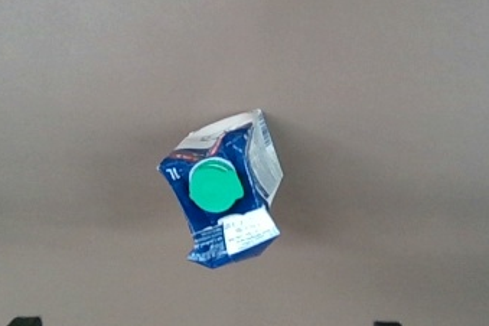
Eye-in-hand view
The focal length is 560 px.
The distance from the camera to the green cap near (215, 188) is 34.6 centimeters.
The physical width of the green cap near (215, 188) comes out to 3.4 centimeters.
